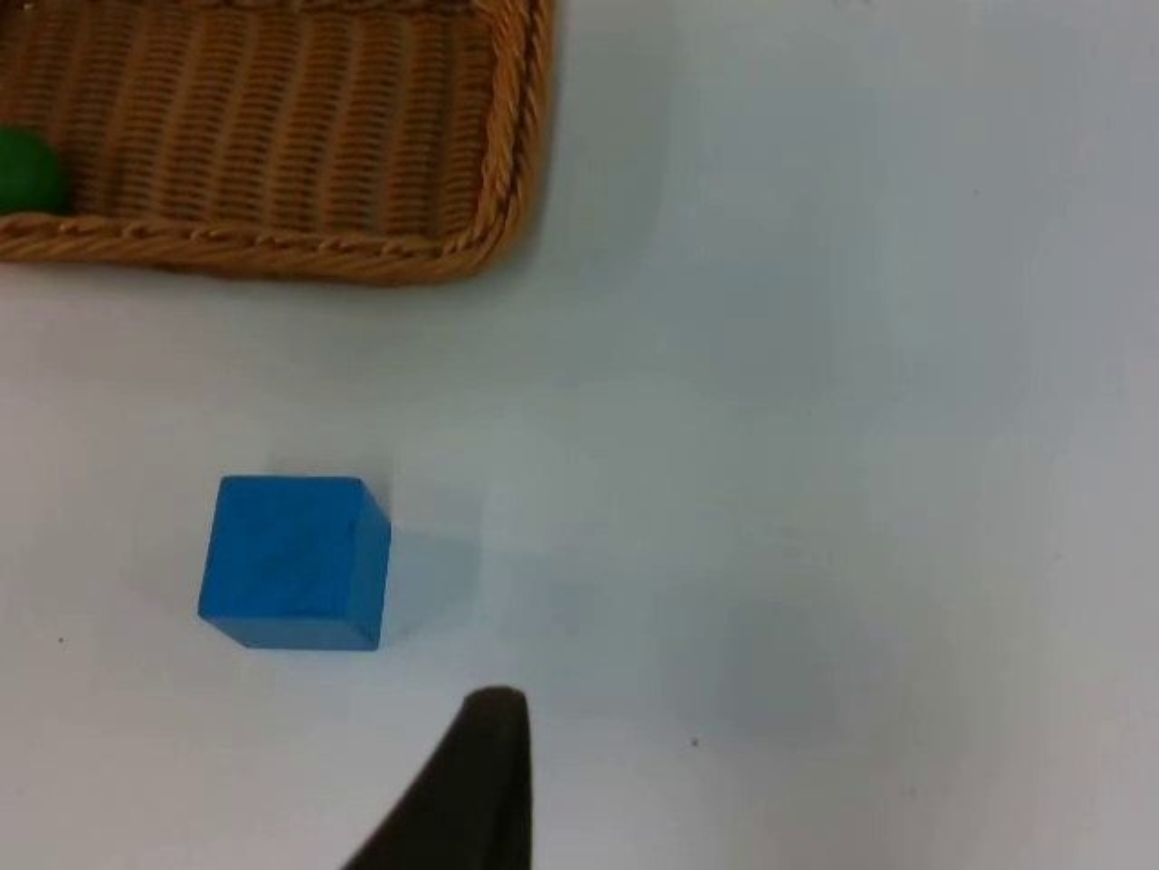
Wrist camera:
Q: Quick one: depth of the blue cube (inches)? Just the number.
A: 14
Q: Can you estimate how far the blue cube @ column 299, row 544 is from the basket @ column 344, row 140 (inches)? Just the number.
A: 8
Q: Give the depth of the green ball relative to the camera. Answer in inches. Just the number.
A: 17
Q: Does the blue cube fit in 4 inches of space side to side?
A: yes
